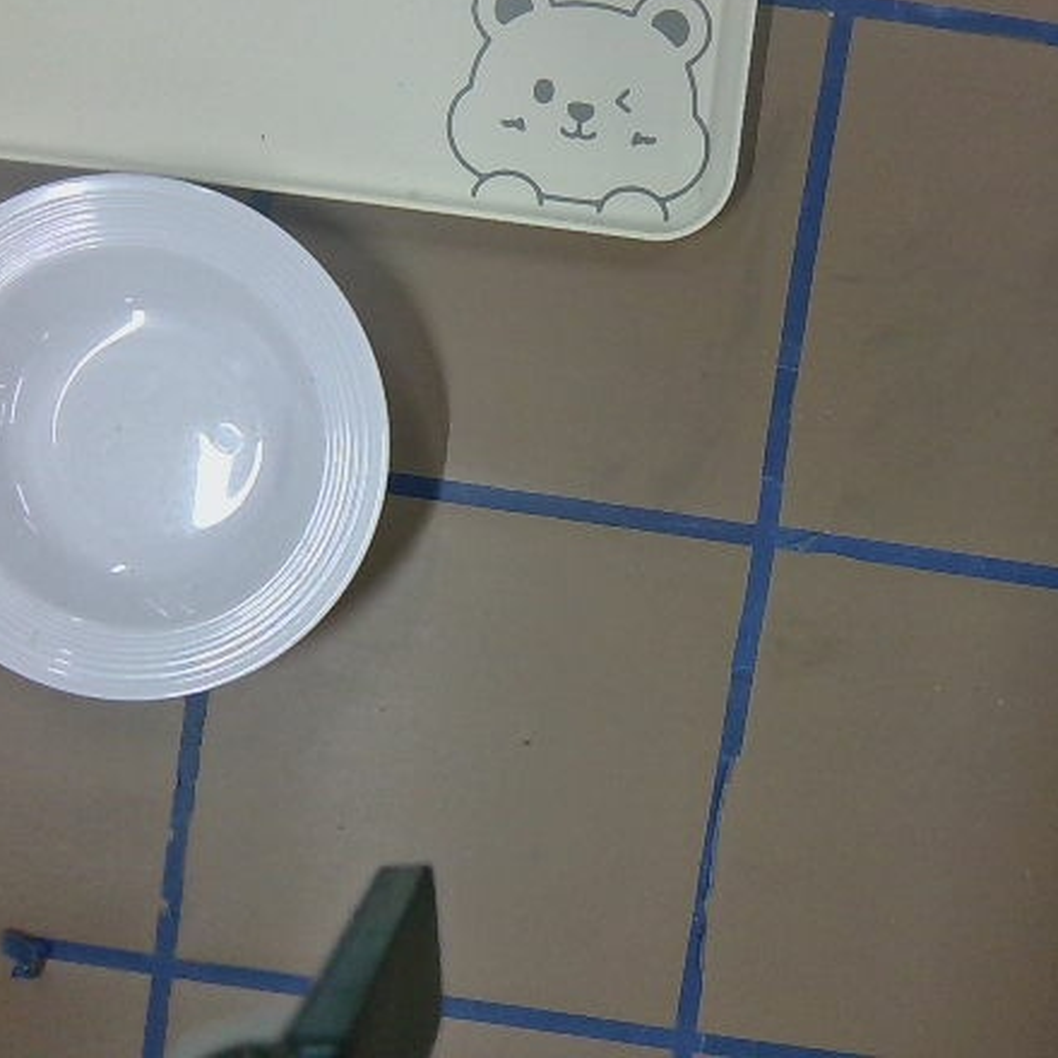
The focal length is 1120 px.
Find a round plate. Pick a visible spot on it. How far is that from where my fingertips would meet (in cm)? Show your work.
Where the fingertips would meet: at (770, 883), depth ≈ 16.0 cm
Round plate: at (150, 421), depth ≈ 49.9 cm
Ahead = object depth - fingertip depth = 49.9 - 16.0 = 33.9 cm
Right of the fingertips ≈ -25.2 cm
Down from the fingertips ≈ -8.4 cm
Straight-line distance = √(ahead² + right² + down²) = √(33.9² + (-25.2)² + (-8.4)²) = 43.1 cm
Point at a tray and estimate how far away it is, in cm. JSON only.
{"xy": [508, 61], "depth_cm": 49.1}
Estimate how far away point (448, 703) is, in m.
0.514
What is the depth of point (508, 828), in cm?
51.8
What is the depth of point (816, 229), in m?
0.498
